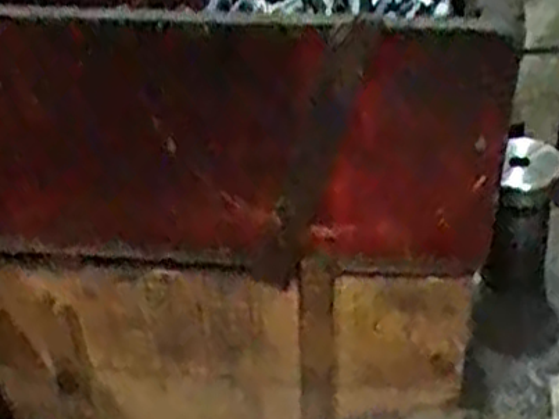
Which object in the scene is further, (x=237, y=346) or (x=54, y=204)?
(x=54, y=204)

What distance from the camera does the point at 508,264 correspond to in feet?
2.562

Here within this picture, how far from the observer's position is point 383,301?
584 mm

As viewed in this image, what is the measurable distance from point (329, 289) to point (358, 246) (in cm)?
3.3

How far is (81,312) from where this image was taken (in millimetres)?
634

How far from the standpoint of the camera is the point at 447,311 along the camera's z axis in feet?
1.876

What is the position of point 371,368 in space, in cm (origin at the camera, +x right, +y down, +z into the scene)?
(6.0, 10.4, 60.6)

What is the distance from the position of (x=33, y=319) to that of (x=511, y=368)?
0.371 m

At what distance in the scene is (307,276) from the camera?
56.8 centimetres

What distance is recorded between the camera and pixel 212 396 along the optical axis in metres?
0.662

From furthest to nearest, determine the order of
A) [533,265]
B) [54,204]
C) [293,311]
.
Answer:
[533,265], [54,204], [293,311]

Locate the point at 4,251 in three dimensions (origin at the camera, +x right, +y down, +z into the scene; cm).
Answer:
(-18.3, 2.8, 61.6)

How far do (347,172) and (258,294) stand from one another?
106 mm

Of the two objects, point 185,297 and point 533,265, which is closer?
point 185,297

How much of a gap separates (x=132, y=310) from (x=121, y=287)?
18 mm

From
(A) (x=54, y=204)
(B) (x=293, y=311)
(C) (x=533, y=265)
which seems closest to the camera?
(B) (x=293, y=311)

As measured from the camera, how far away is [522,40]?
0.791 metres

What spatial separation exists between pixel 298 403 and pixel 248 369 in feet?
0.137

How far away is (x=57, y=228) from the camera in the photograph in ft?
2.338

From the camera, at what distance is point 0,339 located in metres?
0.632

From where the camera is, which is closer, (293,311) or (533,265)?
(293,311)

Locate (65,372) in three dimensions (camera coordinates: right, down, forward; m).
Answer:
(-0.153, 0.116, 0.656)

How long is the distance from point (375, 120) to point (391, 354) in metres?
0.154
